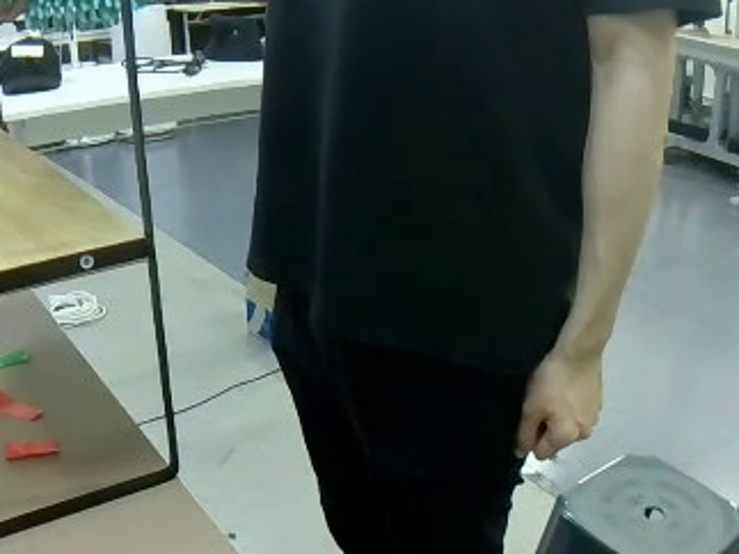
Compute the depth of the spot at (24,72) in camera coordinates. Give it in meters.

1.92 meters

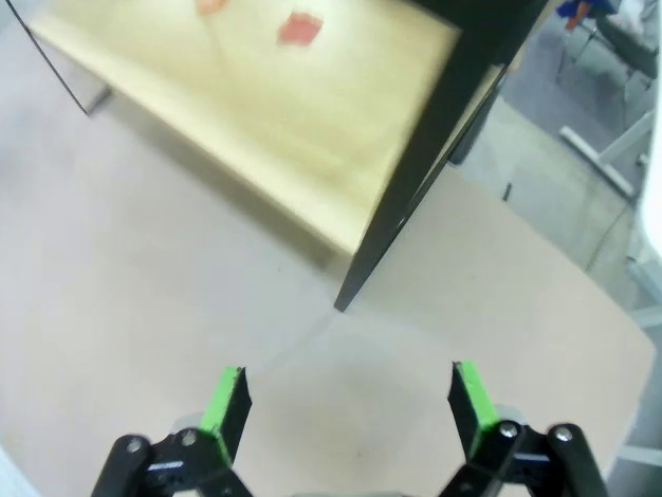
Compute the depth of the spot at (370,233) in camera coordinates. Give it in meters.

0.16 meters

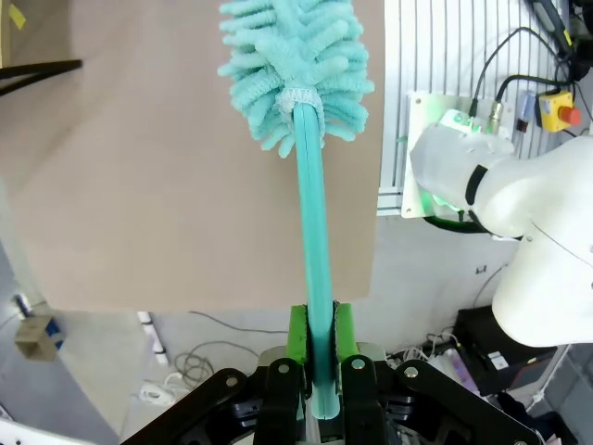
Compute the depth of the spot at (444,278) in camera coordinates. Give it in meters.

1.62 meters

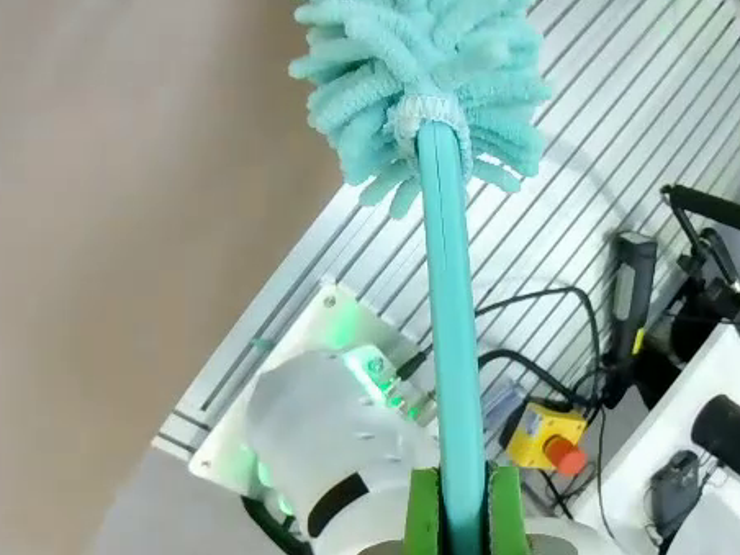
Compute the depth of the spot at (470,28) in camera coordinates. Give it in meters.

0.14 meters

